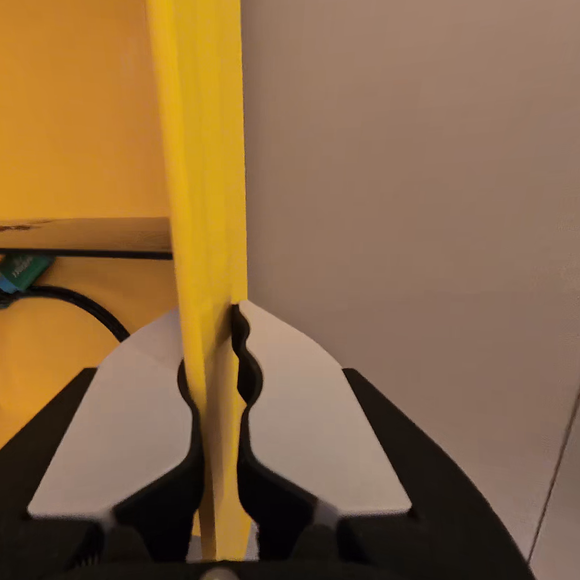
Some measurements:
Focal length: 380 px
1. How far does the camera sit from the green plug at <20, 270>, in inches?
6.8 in
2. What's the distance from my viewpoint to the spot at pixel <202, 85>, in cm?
9.4 cm
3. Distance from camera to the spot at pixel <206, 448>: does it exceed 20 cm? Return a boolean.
false
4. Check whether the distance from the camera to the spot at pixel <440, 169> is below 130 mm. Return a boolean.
false
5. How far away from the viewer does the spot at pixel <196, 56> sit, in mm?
90 mm
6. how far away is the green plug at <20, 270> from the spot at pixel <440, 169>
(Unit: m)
0.200 m
